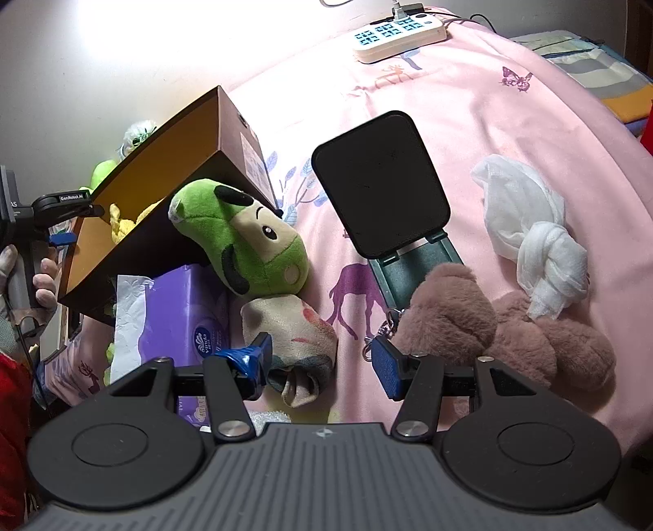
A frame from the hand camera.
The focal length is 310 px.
the way the tissue pack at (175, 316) has to move sideways to be horizontally centred in the shot: right.
The answer for where the tissue pack is vertically in the image relative to the box at (377, 176) is down.
Pushing the brown plush bear to the tissue pack moves it, in depth from the camera, farther
to get centred horizontally in the frame, the brown plush bear needs to go left.
For the box at (377, 176) to get to the tissue pack, it must be dragged across the image to the left.
Left/right direction to push the green plush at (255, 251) to the brown plush bear: right.
The answer for where the box at (377, 176) is vertically in the image relative to the brown plush bear is up.
